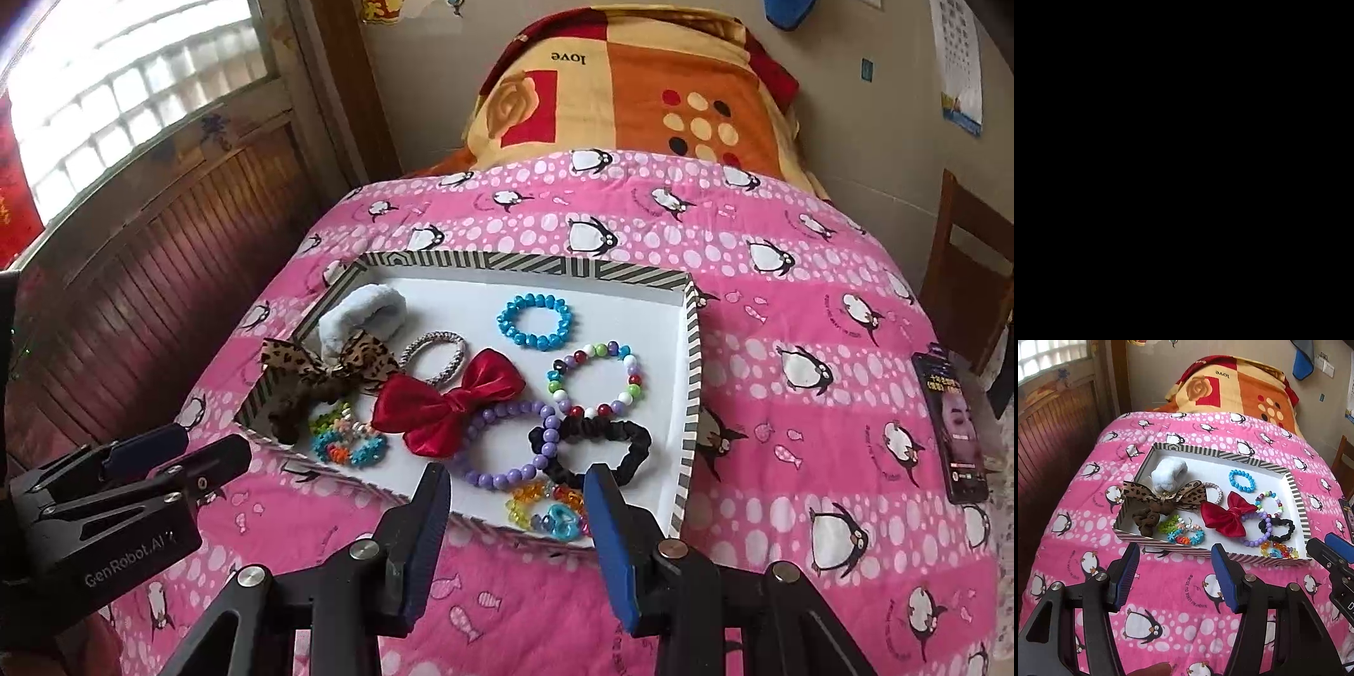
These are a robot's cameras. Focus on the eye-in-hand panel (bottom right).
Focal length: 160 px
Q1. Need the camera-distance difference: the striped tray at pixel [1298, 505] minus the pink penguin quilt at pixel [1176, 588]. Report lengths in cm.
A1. 7.4

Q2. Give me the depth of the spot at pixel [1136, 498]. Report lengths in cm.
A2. 25.0

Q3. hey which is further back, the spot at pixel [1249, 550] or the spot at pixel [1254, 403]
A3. spot at pixel [1254, 403]

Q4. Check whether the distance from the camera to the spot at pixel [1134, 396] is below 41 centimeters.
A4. No

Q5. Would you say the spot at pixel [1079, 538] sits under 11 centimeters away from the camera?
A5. No

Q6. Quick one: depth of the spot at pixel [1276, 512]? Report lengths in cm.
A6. 29.2

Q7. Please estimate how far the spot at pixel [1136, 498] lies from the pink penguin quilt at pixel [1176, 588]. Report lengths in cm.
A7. 15.4

